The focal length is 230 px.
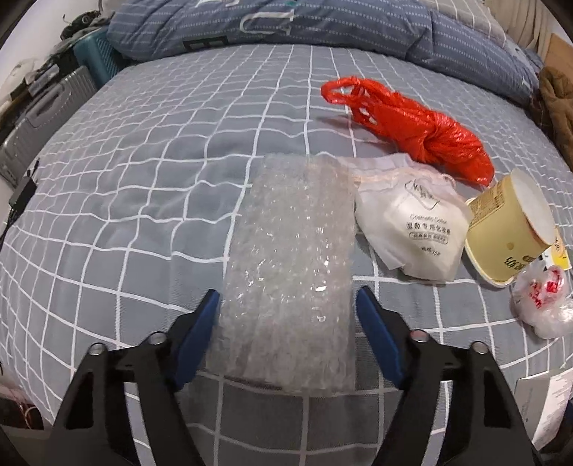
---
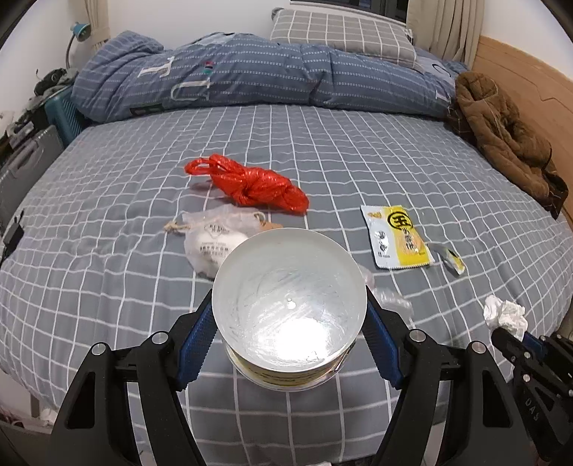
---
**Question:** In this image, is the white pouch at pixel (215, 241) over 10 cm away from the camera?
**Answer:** Yes.

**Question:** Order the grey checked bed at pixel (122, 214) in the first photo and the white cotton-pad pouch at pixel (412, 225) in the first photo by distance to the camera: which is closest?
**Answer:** The white cotton-pad pouch.

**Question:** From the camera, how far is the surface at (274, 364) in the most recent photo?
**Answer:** 7.1 cm.

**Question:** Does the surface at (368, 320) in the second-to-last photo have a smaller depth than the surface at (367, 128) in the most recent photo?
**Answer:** Yes.

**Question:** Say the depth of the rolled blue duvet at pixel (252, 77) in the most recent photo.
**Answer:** 59.1 cm.

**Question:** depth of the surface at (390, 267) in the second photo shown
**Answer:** 27.0 cm.

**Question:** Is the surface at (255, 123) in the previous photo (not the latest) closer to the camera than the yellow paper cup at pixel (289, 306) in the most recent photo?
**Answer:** No.

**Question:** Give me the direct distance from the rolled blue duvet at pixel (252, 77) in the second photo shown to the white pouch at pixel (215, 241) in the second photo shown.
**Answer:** 60.0 cm.

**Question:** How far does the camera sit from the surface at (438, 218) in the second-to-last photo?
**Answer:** 12.5 cm.

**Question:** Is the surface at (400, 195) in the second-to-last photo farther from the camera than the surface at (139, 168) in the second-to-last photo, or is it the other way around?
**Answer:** The surface at (139, 168) in the second-to-last photo.

